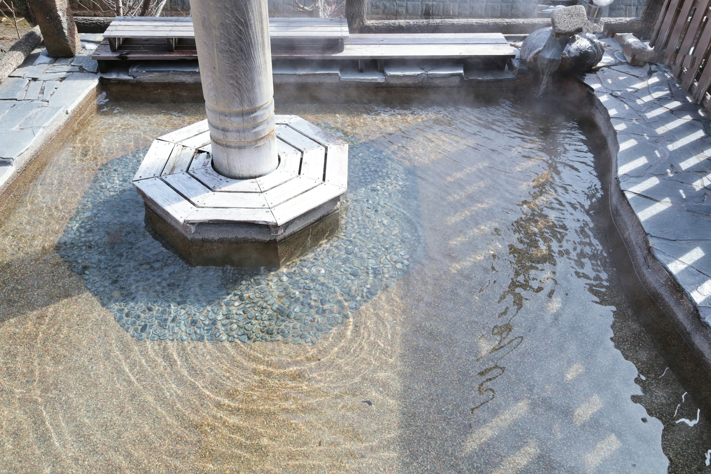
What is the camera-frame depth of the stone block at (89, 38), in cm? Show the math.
Opposite edges: (79, 37), (103, 37)
Actual span across the line of sight ≈ 35.4 cm
Span in the image = 103 - 79 = 24 px
Focal length ≈ 450 px
Distance from the camera = focal length * actual span / span in the image = 450 * 35.4 / 24 = 663.8 cm
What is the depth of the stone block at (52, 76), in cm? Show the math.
Opposite edges: (39, 76), (69, 75)
Actual span across the line of sight ≈ 37.3 cm
Span in the image = sqrt((69 - 39)^2 + (76 - 75)^2) = 30 px
Distance from the camera = focal length * actual span / span in the image = 450 * 37.3 / 30 = 559.5 cm
